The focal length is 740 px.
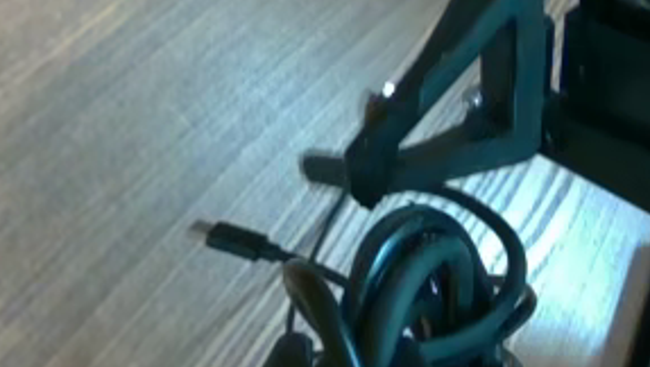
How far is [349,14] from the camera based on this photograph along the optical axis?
1.365 feet

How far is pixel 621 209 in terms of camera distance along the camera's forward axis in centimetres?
49.2

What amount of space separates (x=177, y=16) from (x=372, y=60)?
0.378 ft

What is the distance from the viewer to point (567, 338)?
0.434 m

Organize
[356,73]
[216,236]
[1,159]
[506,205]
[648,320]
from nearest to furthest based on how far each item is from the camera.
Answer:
[1,159] < [216,236] < [356,73] < [506,205] < [648,320]

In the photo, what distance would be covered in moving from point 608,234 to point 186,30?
0.299m

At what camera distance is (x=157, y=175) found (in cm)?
33.3

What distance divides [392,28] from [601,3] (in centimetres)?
24.2

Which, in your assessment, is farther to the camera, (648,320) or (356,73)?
(648,320)

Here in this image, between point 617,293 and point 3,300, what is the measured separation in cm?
35.6

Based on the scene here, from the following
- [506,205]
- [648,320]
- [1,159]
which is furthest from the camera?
[648,320]

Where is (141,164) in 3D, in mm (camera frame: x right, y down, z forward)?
(-81, -9, 330)

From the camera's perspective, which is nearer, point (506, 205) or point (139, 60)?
point (139, 60)

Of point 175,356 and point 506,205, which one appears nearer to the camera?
point 175,356

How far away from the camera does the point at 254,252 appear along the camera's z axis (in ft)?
1.136

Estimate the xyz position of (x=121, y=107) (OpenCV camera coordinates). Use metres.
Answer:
(-0.091, -0.035, 0.332)

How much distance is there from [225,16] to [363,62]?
8.4 cm

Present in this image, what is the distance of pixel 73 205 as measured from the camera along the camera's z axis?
1.019ft

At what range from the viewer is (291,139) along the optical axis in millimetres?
373

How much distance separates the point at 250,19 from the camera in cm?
38.1

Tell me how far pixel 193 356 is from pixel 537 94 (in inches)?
7.42

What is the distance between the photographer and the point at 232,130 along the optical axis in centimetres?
35.8

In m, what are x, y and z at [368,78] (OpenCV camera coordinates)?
(0.024, -0.060, 0.410)
